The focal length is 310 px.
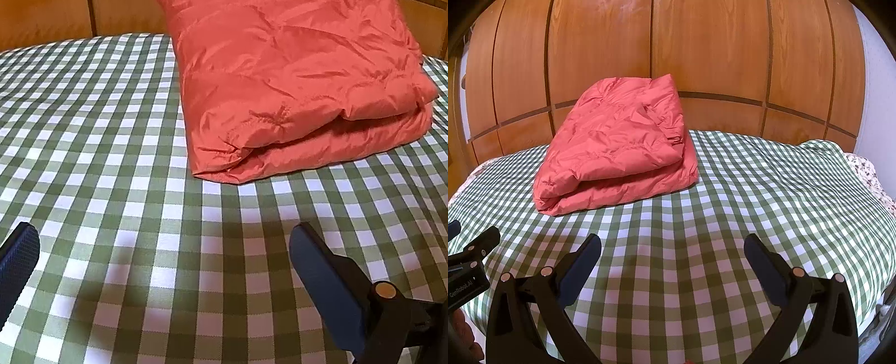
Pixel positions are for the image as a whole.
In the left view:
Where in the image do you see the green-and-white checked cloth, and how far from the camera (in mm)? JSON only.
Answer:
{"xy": [66, 132], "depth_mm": 273}

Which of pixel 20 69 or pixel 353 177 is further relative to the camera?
pixel 20 69

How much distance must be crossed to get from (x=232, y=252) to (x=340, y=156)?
12.9 cm

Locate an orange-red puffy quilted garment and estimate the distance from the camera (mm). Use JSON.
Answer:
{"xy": [290, 57], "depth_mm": 217}

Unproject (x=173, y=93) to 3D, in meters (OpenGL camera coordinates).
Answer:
(-0.058, 0.104, -0.345)

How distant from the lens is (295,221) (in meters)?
0.220

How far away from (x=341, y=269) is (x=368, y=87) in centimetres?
17.1

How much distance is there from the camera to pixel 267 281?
7.18 inches

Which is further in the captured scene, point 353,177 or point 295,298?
point 353,177

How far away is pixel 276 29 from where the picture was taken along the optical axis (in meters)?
0.237

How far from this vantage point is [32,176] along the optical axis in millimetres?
225

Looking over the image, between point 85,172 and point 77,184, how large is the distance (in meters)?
0.015

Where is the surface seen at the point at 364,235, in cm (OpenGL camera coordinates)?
(10.7, -4.3, -21.2)

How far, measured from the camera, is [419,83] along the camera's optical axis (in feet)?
0.733

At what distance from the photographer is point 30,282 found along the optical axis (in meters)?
0.158

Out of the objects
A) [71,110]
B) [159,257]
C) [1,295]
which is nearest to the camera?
[1,295]

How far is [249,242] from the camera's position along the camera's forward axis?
0.204 metres

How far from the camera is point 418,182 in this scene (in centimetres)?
25.7

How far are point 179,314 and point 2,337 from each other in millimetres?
107
